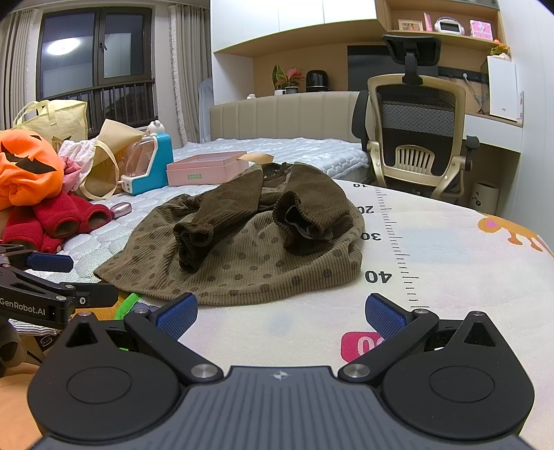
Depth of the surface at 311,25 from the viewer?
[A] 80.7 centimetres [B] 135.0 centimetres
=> B
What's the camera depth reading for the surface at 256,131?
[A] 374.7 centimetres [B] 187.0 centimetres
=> B
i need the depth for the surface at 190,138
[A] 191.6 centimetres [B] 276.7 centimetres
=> B
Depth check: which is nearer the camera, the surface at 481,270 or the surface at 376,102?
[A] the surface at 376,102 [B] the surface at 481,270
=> B
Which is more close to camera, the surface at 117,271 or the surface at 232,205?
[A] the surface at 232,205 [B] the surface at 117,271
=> B
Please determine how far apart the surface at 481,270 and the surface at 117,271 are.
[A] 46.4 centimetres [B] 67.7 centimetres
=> A
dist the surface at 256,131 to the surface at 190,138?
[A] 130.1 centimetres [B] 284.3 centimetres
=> A
